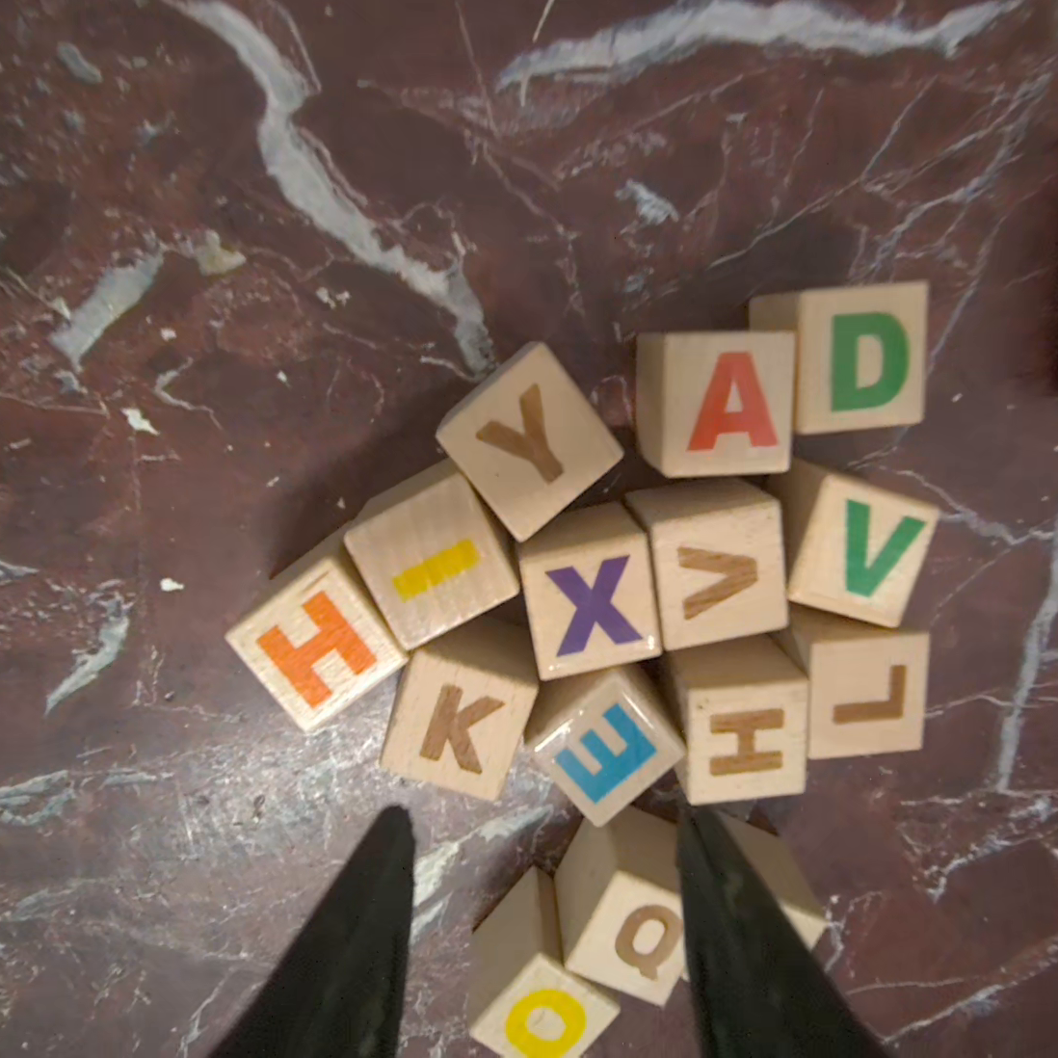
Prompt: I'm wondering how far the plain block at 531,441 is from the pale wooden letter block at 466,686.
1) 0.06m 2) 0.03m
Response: 1

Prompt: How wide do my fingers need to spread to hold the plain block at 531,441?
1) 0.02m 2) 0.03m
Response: 2

